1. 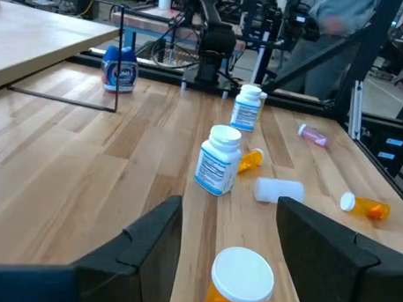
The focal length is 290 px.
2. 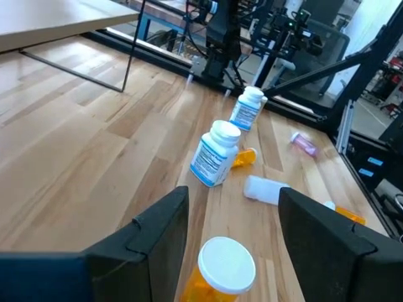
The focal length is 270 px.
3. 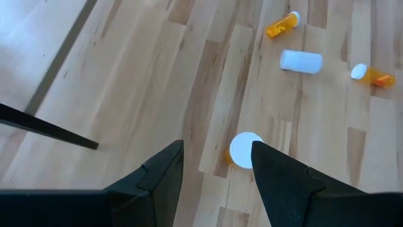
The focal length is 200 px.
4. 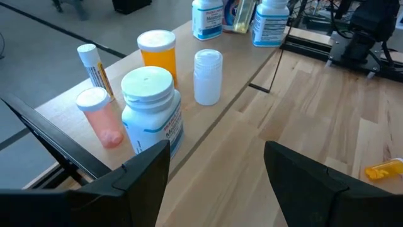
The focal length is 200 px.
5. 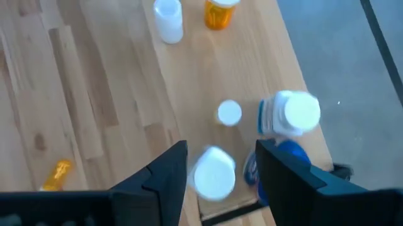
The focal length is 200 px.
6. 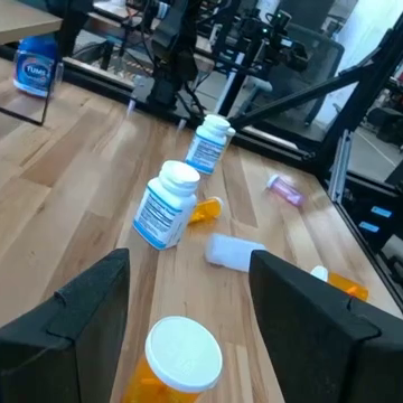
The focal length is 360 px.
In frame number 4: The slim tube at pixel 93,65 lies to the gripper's left.
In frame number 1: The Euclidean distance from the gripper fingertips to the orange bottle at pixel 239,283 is 10.9 cm.
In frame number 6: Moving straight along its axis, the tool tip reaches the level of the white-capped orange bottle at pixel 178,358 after 6.1 cm.
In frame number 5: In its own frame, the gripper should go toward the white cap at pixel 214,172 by 0.2 cm to the left and 6.2 cm down.
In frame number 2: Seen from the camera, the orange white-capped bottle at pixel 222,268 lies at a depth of 19.9 cm.
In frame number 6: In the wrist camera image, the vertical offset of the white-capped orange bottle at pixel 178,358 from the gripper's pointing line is 9.2 cm down.
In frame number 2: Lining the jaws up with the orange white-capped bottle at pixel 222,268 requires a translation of 0.4 cm to the left and 9.2 cm down.
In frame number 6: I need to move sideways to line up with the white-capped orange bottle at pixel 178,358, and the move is 0.2 cm to the left.
